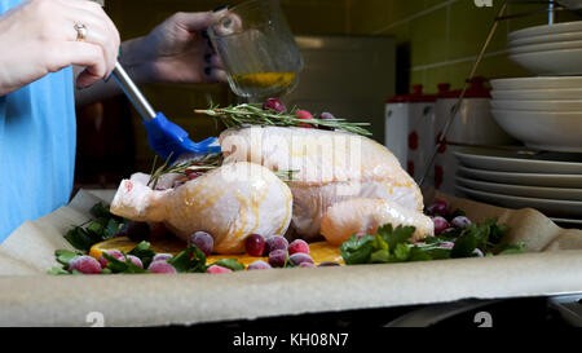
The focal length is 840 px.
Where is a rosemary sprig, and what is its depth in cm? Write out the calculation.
Pixel: (276, 118)
Endpoints: (194, 110), (370, 132)
Apparent size = √((370 - 194)² + (132 - 110)²) = 177 px
Real size ≈ 17.6 cm
Distance = focal length · real size / apparent size = 840 · 17.6 / 177 = 83.5 cm
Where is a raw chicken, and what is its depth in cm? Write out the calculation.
Pixel: (323, 168)
Endpoints: (220, 142), (422, 197)
Apparent size = √((422 - 220)² + (197 - 142)²) = 209 px
Real size ≈ 19.7 cm
Distance = focal length · real size / apparent size = 840 · 19.7 / 209 = 79.2 cm
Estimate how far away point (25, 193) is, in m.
0.83
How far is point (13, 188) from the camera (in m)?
0.81
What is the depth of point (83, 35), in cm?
72.7
